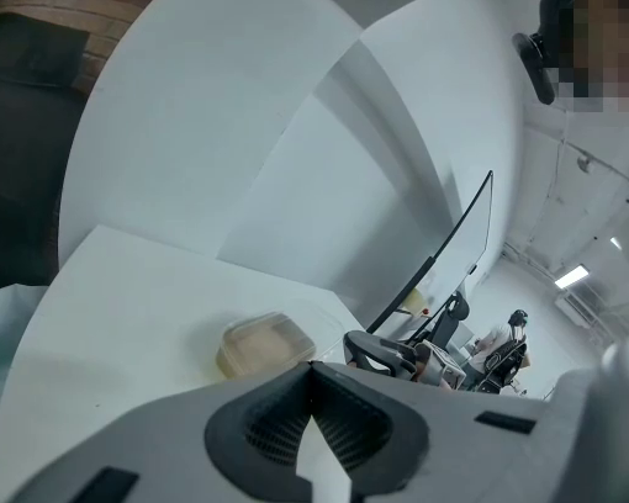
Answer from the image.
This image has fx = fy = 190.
How far does the camera sit from point <360, 261>? Reply in plain English. Answer: It's 104.9 centimetres away.
depth from camera for point <180, 311>
Reply in plain English. Answer: Point <180, 311> sits about 24.7 centimetres away.
Work out how far point <437, 121> is from the camera's viewpoint. Reply in plain English. Answer: Roughly 60.9 centimetres.
Compare point <449, 281> with point <296, 232>: which one is closer to the camera? Reply in plain English. Answer: Point <296, 232> sits closer.
Point <373, 292> nearer to the lens than point <321, 102>? True or false? Answer: false
Distance, point <360, 261> to point <449, 281>? Reply in plain English. Answer: It's about 76.5 centimetres.
